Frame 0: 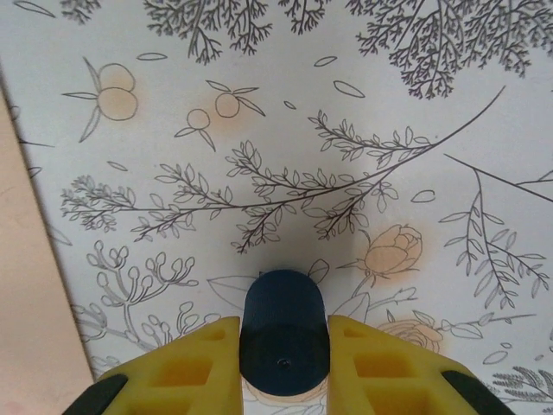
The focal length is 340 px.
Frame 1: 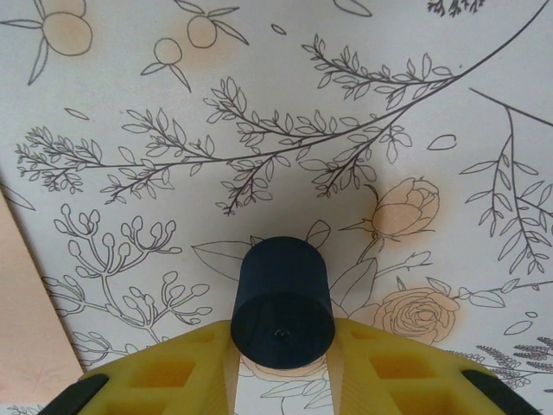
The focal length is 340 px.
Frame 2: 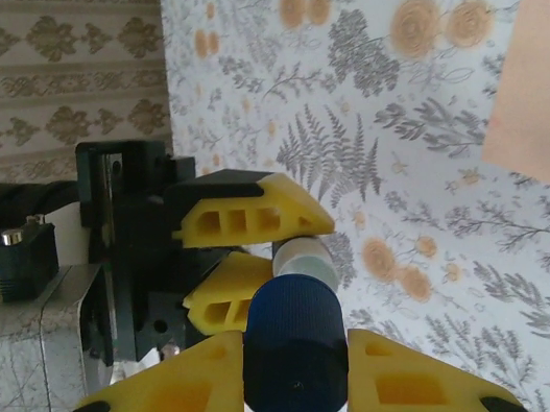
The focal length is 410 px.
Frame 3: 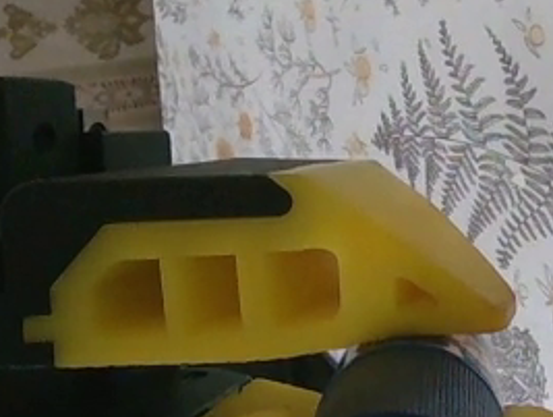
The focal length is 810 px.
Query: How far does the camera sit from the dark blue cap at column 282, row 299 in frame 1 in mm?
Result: 77 mm.
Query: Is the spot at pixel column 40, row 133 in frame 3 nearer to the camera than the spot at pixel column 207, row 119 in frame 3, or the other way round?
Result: The spot at pixel column 40, row 133 in frame 3.
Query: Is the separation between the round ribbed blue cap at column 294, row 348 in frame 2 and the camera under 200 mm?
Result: Yes.
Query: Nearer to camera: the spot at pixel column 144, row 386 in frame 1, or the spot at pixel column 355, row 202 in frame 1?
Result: The spot at pixel column 144, row 386 in frame 1.
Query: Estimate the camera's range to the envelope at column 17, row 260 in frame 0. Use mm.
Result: 108 mm.
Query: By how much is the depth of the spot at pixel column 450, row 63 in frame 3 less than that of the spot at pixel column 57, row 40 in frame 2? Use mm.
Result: 324 mm.
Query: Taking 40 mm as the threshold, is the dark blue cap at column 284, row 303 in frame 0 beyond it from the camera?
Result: Yes.
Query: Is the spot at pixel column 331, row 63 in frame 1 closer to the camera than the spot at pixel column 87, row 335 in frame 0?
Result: Yes.
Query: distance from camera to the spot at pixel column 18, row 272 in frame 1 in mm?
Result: 100 mm.
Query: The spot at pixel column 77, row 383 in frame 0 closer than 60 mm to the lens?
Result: No.
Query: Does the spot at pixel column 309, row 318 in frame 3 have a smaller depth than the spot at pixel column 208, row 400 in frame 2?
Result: No.
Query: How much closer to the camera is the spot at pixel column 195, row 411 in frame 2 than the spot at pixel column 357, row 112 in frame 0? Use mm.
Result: 26 mm.
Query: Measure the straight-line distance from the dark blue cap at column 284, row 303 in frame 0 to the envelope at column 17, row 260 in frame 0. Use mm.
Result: 88 mm.
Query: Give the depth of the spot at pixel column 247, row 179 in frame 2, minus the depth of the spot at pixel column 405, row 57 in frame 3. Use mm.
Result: -189 mm.
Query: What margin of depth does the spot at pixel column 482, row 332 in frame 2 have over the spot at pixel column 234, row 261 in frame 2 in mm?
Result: 90 mm.
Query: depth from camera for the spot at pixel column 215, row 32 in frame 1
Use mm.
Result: 75 mm.
